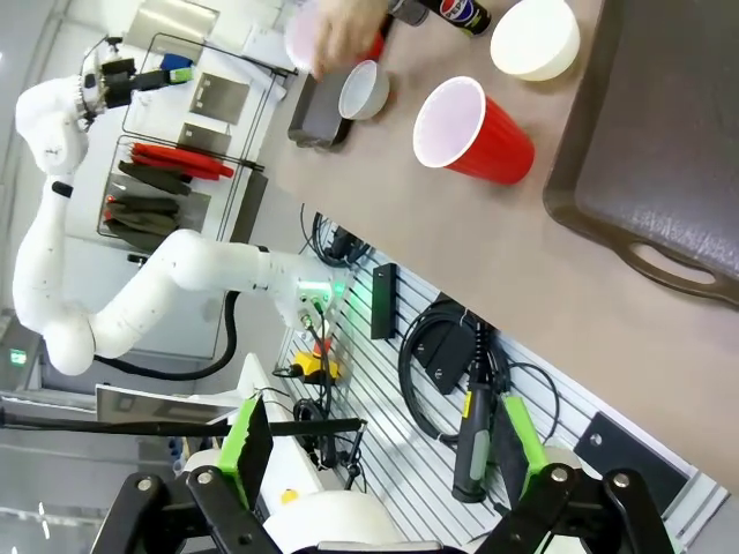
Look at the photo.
> Estimate depth: pixel [214, 147].
(A) 220.3 cm
(B) 1012.7 cm
(C) 609.0 cm
(D) 366.2 cm
(D)
> Distance from camera to pixel [627, 338]: does it exceed 20 cm?
(A) Yes
(B) No
(A)
> what is distance of pixel [647, 351] to the camera
(A) 17.5 cm
(B) 10.3 cm
(C) 6.1 cm
(D) 29.7 cm
(D)
> What depth would a depth sensor at the camera report for pixel [152, 20]?
(A) 436.5 cm
(B) 277.6 cm
(B)
> I'm trying to tell which is farther from the camera, pixel [456, 61] or pixel [87, 404].
(A) pixel [87, 404]
(B) pixel [456, 61]
(A)
